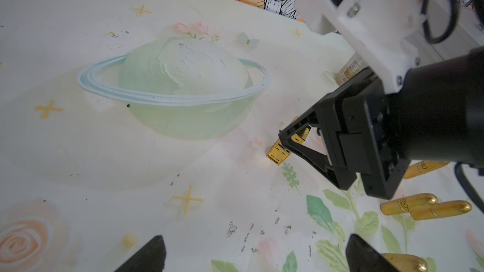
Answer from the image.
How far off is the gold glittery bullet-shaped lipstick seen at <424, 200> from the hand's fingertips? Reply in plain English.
The distance separating the gold glittery bullet-shaped lipstick seen at <424, 200> from the fingertips is 10.2 in.

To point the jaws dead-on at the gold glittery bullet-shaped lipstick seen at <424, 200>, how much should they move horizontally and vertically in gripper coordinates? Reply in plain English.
To line the gripper up with the gold glittery bullet-shaped lipstick seen at <424, 200> in its own frame, it should move 8.4 in to the right and 3.3 in down.

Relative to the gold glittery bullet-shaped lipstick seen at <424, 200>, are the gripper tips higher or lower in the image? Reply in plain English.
In the image, the gripper tips appear lower than the gold glittery bullet-shaped lipstick seen at <424, 200>.

